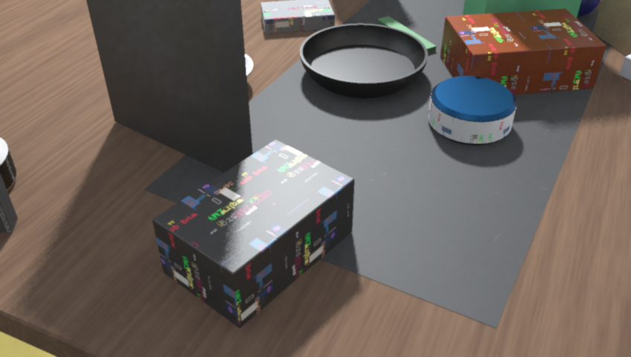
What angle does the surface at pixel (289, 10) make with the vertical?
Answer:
90°
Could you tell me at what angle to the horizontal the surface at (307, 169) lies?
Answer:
0°
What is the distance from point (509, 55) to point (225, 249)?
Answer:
40.0 centimetres
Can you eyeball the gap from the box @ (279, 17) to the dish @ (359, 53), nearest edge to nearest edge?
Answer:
5.0 centimetres
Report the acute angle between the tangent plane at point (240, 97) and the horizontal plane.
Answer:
90°
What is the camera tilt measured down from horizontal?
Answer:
38°
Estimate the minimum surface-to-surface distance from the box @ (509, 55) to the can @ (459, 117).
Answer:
0.8 centimetres
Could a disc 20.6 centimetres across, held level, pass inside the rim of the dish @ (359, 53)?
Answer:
No
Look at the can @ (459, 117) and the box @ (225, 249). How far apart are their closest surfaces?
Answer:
16.5 centimetres
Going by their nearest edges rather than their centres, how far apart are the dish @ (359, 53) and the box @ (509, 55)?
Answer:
2.8 centimetres
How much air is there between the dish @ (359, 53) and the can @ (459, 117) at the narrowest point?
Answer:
3.4 centimetres
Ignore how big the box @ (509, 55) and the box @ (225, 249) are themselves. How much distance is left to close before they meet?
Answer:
25.0 centimetres
